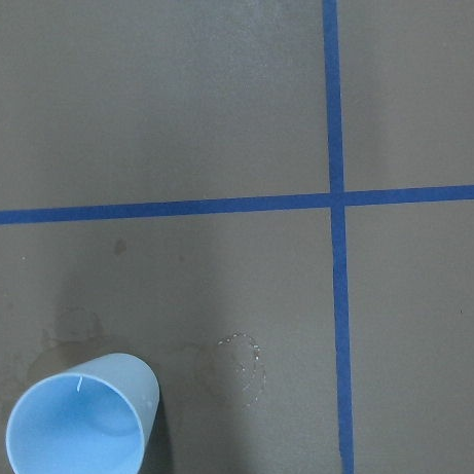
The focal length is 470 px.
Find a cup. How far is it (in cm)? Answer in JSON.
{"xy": [79, 427], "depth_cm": 32.8}
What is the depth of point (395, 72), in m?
0.326
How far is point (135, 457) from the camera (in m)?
0.295
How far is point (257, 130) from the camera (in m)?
0.331
